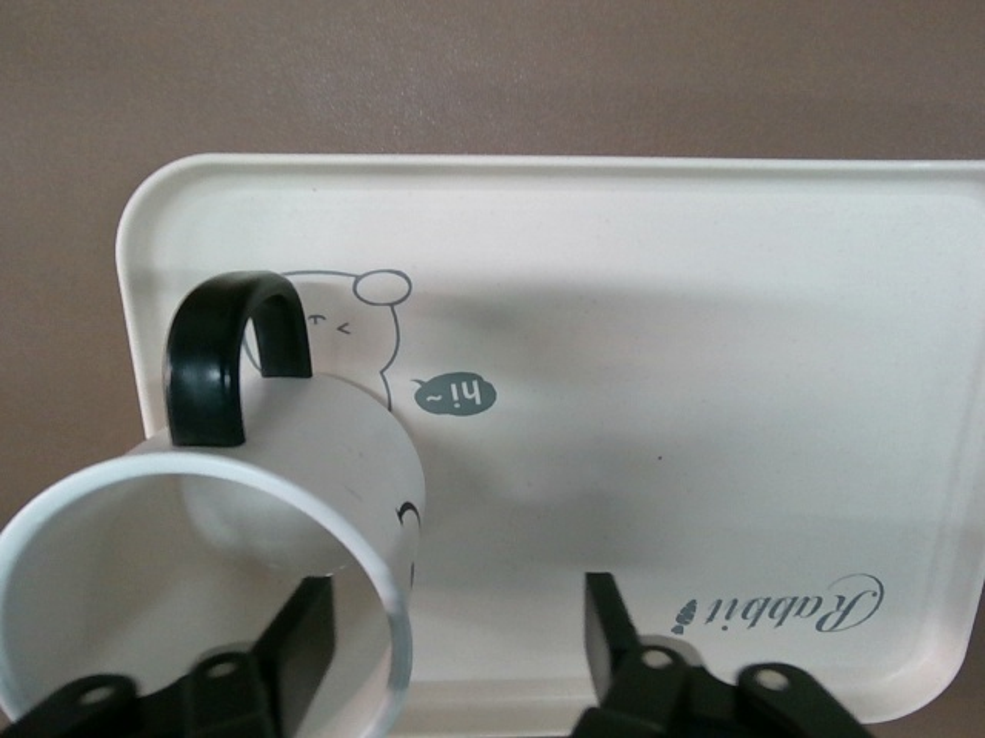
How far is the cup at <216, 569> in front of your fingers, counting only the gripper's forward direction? 4.6 cm
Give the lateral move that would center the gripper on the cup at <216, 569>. left: 9.0 cm
